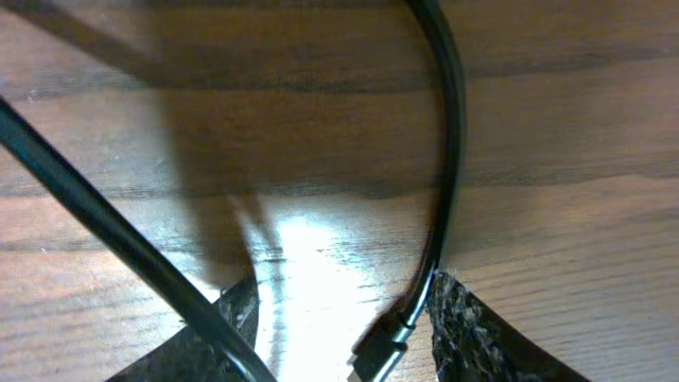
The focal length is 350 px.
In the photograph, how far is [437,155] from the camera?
84 millimetres

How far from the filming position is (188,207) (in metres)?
0.08

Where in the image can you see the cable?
[451, 159]

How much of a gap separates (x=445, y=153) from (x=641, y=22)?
50mm

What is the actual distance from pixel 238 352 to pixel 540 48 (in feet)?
0.30

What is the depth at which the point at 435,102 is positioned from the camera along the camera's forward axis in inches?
3.07

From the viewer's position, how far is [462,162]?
0.277ft

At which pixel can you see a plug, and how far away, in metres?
(377, 356), 0.110 metres

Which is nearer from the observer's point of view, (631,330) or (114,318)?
(114,318)

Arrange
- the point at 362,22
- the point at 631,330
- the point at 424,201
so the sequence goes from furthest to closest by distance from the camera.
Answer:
the point at 631,330 → the point at 424,201 → the point at 362,22

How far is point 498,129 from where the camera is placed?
8.3cm

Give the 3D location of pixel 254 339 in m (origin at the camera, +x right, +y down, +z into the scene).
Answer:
(-0.024, 0.043, 0.098)

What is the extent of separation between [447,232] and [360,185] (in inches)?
1.13

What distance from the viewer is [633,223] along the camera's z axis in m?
0.10

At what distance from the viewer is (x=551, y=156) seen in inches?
3.45

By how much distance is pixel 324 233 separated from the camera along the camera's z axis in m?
0.09

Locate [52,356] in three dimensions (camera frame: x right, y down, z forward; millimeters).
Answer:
(-81, 48, 97)

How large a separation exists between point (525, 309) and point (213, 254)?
100 millimetres

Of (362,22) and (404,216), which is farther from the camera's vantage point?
(404,216)
